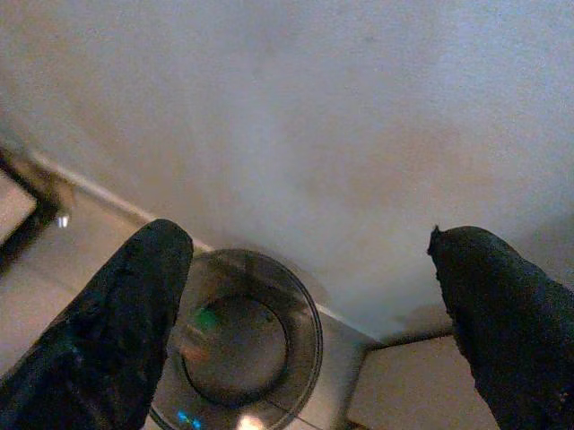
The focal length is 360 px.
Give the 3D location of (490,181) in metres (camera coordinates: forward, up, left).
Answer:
(0.219, 0.019, -0.123)

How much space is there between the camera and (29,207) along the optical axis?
0.751 m

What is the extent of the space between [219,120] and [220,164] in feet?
0.233

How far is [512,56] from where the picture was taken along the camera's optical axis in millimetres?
156

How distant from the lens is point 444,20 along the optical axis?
0.156m

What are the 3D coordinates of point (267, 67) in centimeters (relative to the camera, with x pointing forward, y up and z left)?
(22.5, 9.0, 1.2)

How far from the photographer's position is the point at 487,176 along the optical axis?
217 millimetres

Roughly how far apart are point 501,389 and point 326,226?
302mm

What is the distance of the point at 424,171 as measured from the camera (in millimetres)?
239

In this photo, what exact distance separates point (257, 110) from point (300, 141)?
3.8 cm

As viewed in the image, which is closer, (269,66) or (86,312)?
(86,312)

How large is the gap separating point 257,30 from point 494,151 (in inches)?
5.86

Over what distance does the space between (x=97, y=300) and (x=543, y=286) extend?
0.272ft

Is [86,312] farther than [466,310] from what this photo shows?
No

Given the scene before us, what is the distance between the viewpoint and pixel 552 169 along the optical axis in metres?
0.193

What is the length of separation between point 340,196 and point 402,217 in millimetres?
54

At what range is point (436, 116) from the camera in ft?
0.653

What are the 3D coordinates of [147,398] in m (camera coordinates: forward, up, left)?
(0.068, -0.035, 0.026)

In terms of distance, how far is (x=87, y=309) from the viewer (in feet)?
0.205

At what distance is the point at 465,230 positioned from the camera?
0.091 m

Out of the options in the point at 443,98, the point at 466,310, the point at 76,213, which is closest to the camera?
the point at 466,310

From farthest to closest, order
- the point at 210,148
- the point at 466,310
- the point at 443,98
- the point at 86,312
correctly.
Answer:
the point at 210,148
the point at 443,98
the point at 466,310
the point at 86,312
